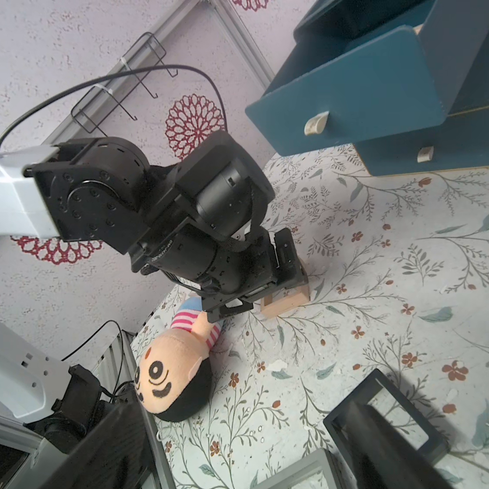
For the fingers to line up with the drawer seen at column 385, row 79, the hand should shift 4 in to the right.
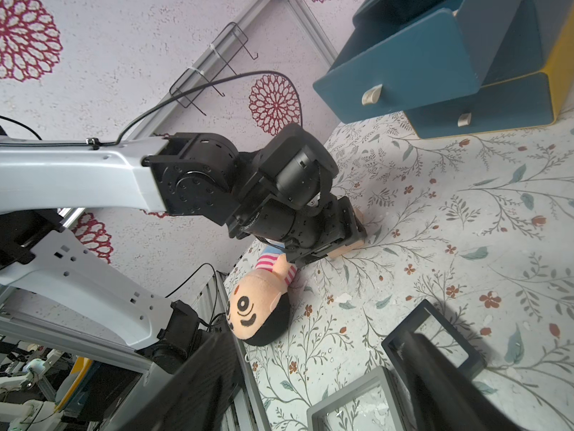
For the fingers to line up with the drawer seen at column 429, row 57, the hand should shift 4 in to the right.
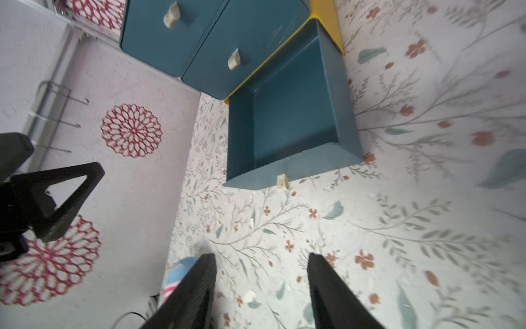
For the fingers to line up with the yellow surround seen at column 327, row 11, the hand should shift 3 in to the right.
